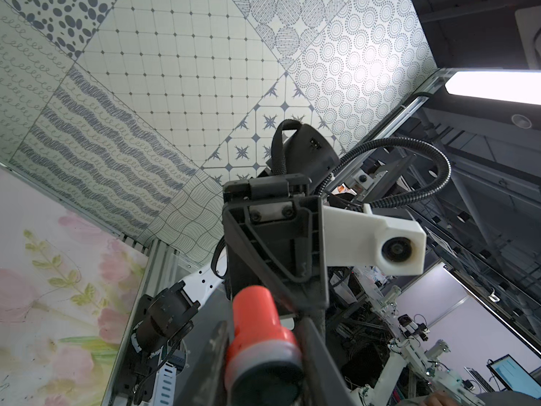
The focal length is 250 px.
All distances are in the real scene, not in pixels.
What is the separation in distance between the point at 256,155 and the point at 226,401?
66.4 centimetres

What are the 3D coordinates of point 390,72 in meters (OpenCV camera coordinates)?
(0.334, -0.341, 0.686)

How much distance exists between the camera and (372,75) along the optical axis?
2.232 ft

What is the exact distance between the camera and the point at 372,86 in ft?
2.28

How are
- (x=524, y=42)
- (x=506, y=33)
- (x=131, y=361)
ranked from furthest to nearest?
1. (x=506, y=33)
2. (x=524, y=42)
3. (x=131, y=361)

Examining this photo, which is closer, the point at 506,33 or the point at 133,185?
the point at 133,185

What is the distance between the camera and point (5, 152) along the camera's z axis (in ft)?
1.94

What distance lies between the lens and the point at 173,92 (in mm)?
599

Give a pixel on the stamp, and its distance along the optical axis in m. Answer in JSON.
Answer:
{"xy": [259, 338], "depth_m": 0.082}

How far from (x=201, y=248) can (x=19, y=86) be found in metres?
0.59

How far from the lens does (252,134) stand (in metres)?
0.69

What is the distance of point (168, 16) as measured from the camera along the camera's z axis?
0.53 meters

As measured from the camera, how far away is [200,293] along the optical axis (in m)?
0.49

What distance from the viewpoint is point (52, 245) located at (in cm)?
50.1

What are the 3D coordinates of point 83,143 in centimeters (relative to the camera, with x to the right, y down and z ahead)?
(-47.7, -14.3, 61.3)

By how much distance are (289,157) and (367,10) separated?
0.58m

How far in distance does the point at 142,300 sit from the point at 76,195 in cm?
34.4

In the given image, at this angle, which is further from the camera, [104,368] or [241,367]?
[104,368]
